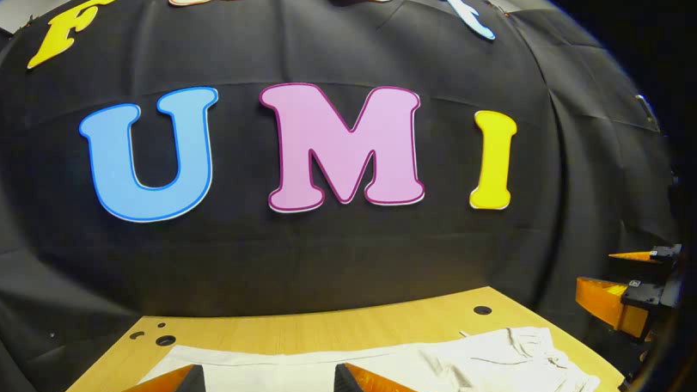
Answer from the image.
* **camera depth of the wooden table seen at (324, 326):** 62.0 cm.
* **measured depth of the surface at (407, 372):** 42.0 cm.
* **the surface at (260, 248) depth estimate:** 58.1 cm.
* **the surface at (454, 346) or the surface at (410, 78) farther away:** The surface at (410, 78).
* **the surface at (410, 78) ↔ the wooden table seen at (324, 326) distance:** 72.6 cm.
